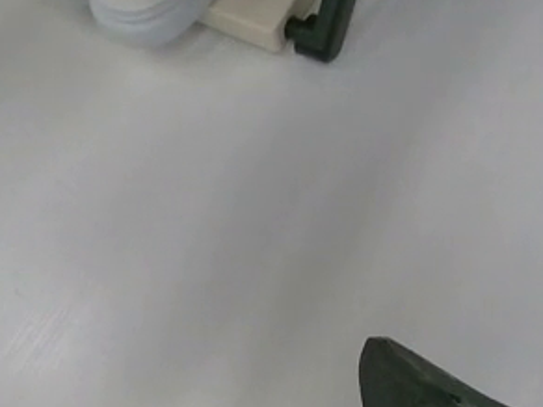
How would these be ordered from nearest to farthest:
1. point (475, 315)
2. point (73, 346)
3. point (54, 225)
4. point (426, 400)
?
point (426, 400), point (475, 315), point (73, 346), point (54, 225)

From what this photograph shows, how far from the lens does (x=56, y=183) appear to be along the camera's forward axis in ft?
1.56

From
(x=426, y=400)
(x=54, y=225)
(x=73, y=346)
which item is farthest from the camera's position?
(x=54, y=225)

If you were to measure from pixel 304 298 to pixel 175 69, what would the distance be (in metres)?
0.18

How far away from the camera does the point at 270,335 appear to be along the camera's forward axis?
41.4 centimetres

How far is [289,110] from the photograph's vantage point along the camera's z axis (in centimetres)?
46.3

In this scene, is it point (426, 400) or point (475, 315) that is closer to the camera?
point (426, 400)

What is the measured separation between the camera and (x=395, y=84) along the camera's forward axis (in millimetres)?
457

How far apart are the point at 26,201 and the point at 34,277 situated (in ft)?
0.18

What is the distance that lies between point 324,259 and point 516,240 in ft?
0.34

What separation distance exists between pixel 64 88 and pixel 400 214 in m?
0.24

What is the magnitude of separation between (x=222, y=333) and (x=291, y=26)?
0.19 m

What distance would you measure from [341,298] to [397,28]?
17.4 cm

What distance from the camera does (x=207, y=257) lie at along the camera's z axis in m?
0.44

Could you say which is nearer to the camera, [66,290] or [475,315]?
[475,315]

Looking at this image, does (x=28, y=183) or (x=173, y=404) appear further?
(x=28, y=183)

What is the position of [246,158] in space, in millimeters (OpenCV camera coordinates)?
(-16, -27, 457)

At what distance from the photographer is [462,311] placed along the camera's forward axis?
0.40 meters

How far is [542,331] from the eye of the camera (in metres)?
0.39

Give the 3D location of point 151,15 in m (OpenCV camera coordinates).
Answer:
(-0.072, -0.112, 0.438)

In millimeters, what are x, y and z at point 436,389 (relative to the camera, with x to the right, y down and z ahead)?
(25, 29, 115)

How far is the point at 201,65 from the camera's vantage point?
0.49 meters

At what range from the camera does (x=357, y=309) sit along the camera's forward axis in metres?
0.41
